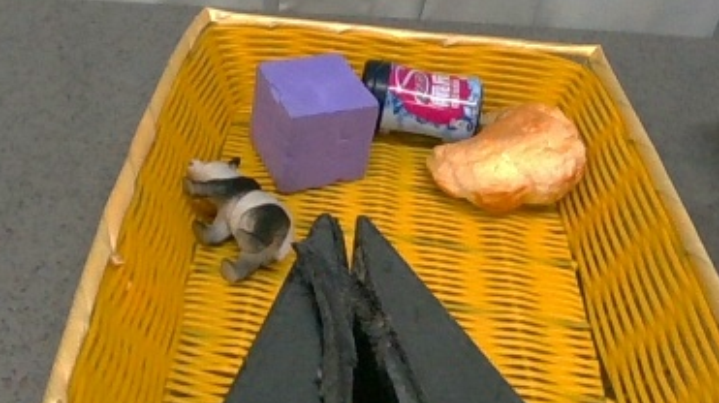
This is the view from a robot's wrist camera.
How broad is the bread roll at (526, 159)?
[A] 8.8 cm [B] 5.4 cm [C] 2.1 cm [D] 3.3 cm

B

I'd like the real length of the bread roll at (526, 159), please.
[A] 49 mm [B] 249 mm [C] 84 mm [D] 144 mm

C

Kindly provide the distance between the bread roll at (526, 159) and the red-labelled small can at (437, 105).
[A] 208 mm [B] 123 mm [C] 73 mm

C

